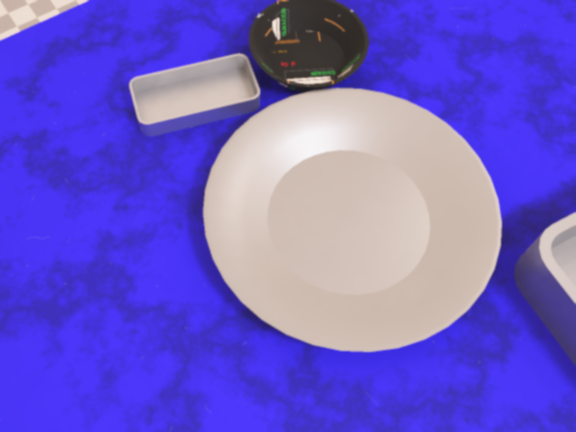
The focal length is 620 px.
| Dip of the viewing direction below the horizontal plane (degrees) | 62° |
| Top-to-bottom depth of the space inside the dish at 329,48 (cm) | 2.1 cm |
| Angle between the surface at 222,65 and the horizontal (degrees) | 89° |
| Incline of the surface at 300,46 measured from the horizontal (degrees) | 0° |
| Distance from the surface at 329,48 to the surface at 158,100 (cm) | 13.9 cm |
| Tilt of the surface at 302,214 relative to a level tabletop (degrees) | 0° |
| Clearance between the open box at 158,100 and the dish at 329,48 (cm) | 0.6 cm |
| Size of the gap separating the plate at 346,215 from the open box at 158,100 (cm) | 1.6 cm |
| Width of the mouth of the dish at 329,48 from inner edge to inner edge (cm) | 8.4 cm |
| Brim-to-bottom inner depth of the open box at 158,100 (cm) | 1.3 cm |
